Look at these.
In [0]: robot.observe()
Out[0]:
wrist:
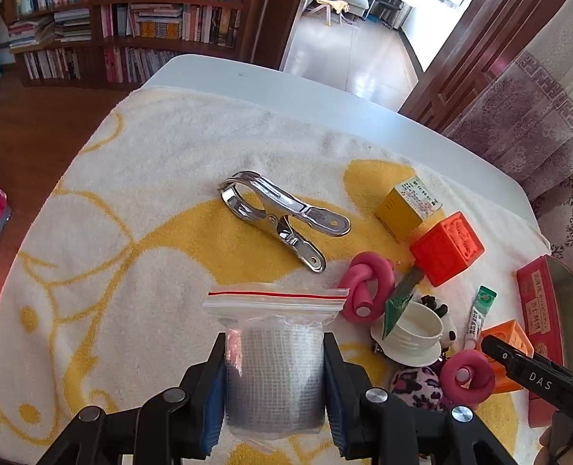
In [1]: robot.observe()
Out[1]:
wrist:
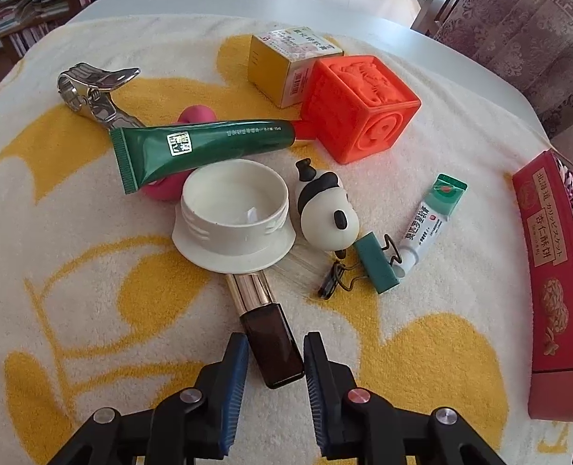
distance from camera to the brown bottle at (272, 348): 12.1 centimeters
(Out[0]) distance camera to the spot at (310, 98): 41.0 centimeters
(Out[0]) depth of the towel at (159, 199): 24.3 centimeters
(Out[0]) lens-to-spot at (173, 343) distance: 18.4 centimeters
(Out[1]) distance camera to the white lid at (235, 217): 12.9 centimeters
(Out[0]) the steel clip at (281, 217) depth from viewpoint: 23.8 centimeters
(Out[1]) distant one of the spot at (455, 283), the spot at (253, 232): the spot at (455, 283)
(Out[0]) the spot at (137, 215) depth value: 22.9 centimeters
